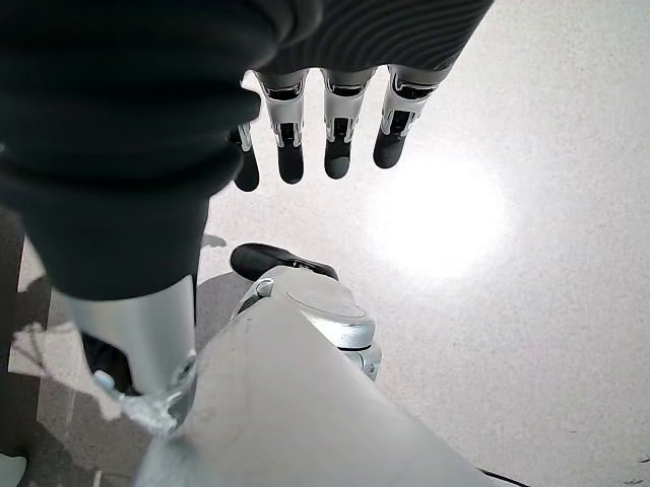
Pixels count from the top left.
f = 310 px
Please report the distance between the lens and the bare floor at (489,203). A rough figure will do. 60 cm, roughly.
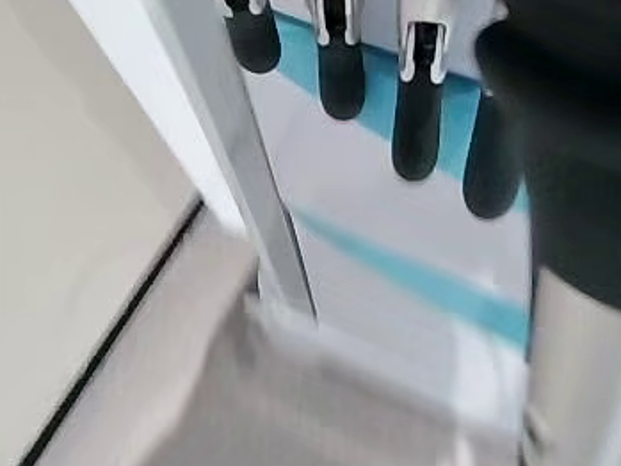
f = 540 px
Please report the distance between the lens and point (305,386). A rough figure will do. 58 cm, roughly.
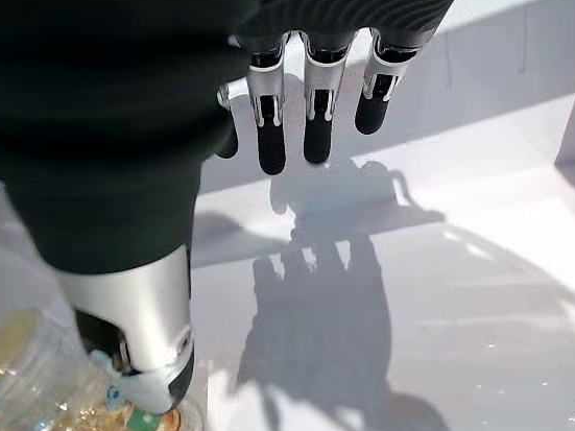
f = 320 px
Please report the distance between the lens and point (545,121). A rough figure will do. 15 cm, roughly.
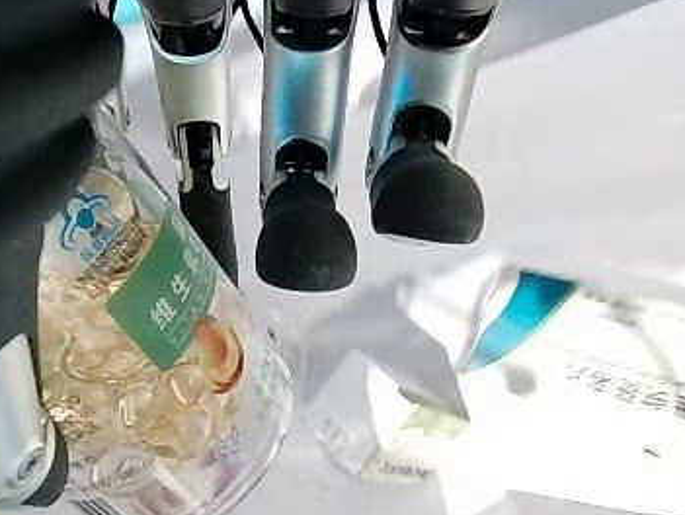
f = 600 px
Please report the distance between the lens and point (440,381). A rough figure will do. 28 cm, roughly.
